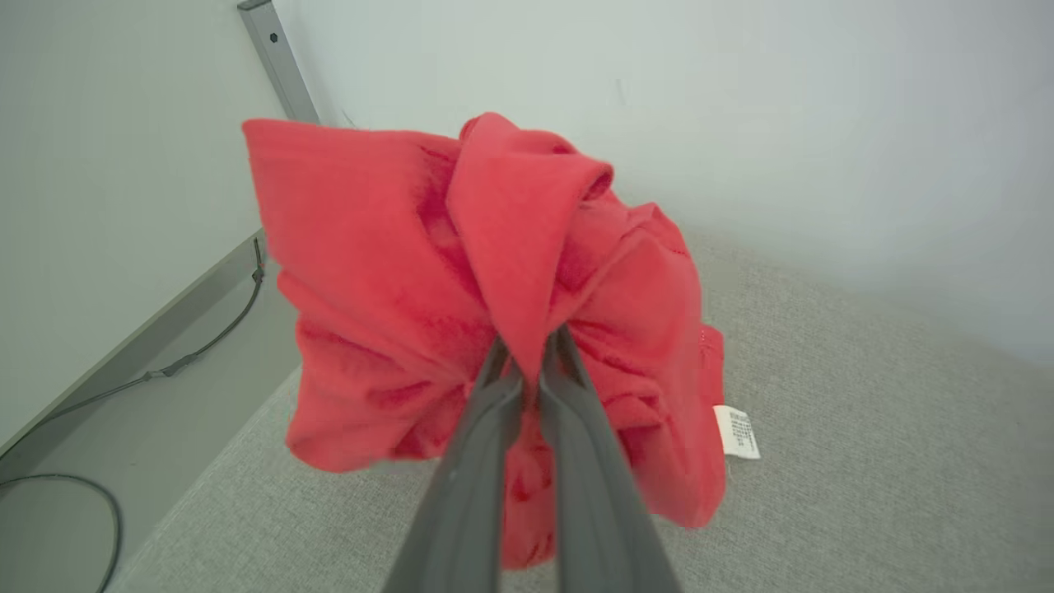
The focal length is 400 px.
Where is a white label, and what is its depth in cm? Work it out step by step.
Location: (734, 422)
Edges: (730, 407), (742, 457)
Span in the image = sqrt((742 - 730)^2 + (457 - 407)^2) = 51 px
Physical span ≈ 2.5 cm
Distance from the camera = focal length * physical span / span in the image = 400 * 2.5 / 51 = 19.6 cm
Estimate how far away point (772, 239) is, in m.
0.43
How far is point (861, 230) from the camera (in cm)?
38.2
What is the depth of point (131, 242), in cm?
48.2
